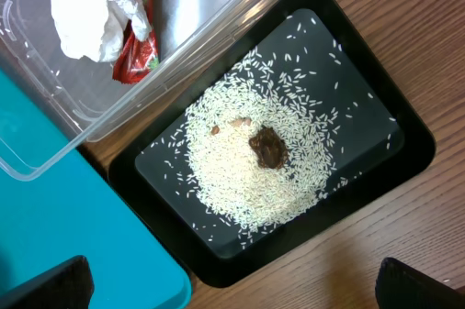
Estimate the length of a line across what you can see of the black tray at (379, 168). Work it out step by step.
Physical span ≈ 19.7 cm
Opposite edges: (207, 71), (322, 230)
Span in pixels = √((322 − 207)² + (230 − 71)²) = 196 px
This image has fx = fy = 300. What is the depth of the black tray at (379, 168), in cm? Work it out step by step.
Depth = focal length × physical span / span in pixels = 300 × 19.7 / 196 = 30.2 cm
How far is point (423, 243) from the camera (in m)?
0.321
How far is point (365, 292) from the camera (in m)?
0.354
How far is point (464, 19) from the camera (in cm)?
25.0
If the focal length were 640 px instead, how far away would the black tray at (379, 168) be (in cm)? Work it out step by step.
Depth = focal length × physical span / span in pixels = 640 × 19.7 / 196 = 64.3 cm
